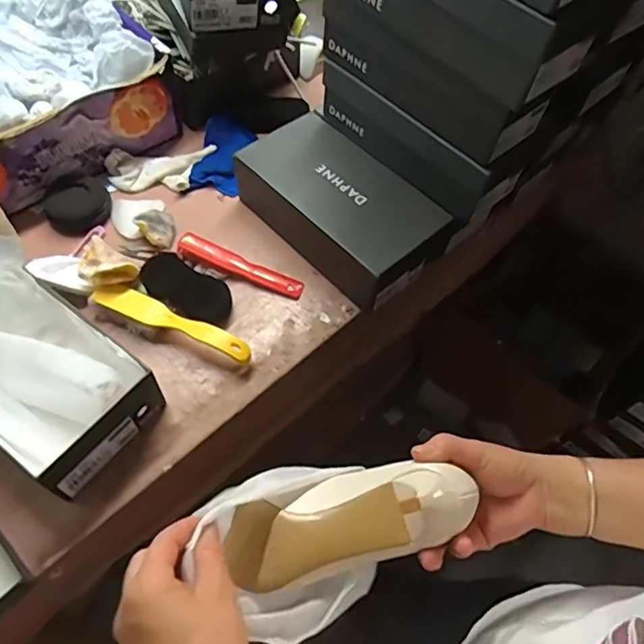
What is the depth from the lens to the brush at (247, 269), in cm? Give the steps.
Opposite edges: (178, 241), (301, 296)
Physical size across the line of sight ≈ 19.4 cm
Size in the image = √((301 - 178)² + (296 - 241)²) = 135 px
Focal length ≈ 530 px
Depth = focal length × physical size / size in the image = 530 × 19.4 / 135 = 76.2 cm
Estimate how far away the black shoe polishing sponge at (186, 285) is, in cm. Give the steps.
Opposite edges: (143, 265), (230, 315)
Physical size across the line of sight ≈ 13.9 cm
Size in the image = √((230 - 143)² + (315 - 265)²) = 100 px
Depth = focal length × physical size / size in the image = 530 × 13.9 / 100 = 73.7 cm
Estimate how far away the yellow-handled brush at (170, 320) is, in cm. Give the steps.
Opposite edges: (97, 289), (251, 358)
Physical size across the line of sight ≈ 22.3 cm
Size in the image = √((251 - 97)² + (358 - 289)²) = 169 px
Depth = focal length × physical size / size in the image = 530 × 22.3 / 169 = 69.9 cm
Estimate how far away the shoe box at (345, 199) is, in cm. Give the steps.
Opposite edges: (267, 135), (414, 268)
Physical size across the line of sight ≈ 29.5 cm
Size in the image = √((414 - 267)² + (268 - 135)²) = 198 px
Depth = focal length × physical size / size in the image = 530 × 29.5 / 198 = 79.0 cm
